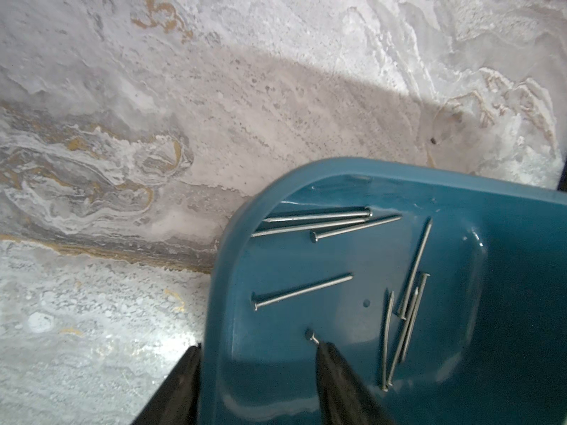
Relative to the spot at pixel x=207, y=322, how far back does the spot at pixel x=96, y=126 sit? 3.6 centimetres
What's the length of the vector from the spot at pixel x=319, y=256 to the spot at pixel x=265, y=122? 8.5 centimetres
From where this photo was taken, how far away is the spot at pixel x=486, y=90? 19.7 centimetres
